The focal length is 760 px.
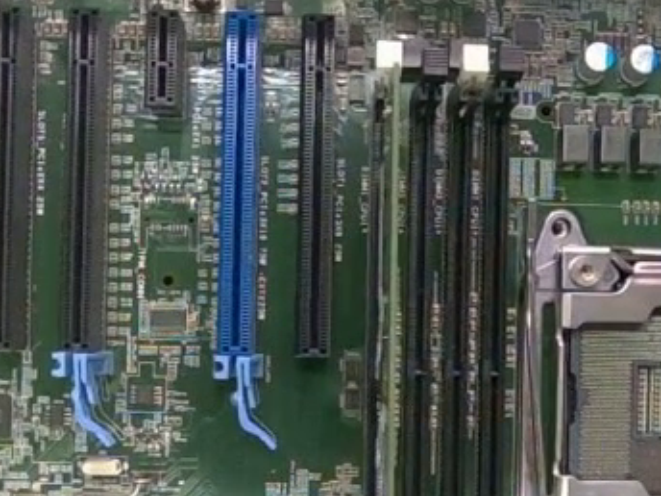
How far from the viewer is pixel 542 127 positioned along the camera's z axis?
21.7 centimetres

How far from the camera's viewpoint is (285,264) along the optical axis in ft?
0.69

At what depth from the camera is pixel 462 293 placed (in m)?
0.21

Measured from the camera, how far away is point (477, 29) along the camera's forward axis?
0.722 feet

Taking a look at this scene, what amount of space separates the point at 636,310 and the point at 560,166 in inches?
1.79

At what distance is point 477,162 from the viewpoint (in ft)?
0.70

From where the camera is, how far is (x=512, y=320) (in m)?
0.21

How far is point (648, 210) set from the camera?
0.700 feet

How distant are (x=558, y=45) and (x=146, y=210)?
0.12 meters

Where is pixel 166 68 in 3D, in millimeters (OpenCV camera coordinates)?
(-44, -47, 210)

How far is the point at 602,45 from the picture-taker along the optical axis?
0.21 meters

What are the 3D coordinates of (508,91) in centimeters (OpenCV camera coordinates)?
(4.7, -4.1, 20.2)

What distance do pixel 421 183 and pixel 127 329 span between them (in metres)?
0.09

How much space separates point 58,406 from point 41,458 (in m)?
0.01

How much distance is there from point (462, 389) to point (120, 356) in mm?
95

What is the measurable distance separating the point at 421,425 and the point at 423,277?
0.134ft

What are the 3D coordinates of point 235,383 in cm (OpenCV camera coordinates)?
(-2.6, 3.7, 20.7)

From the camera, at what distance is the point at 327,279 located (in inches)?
8.23
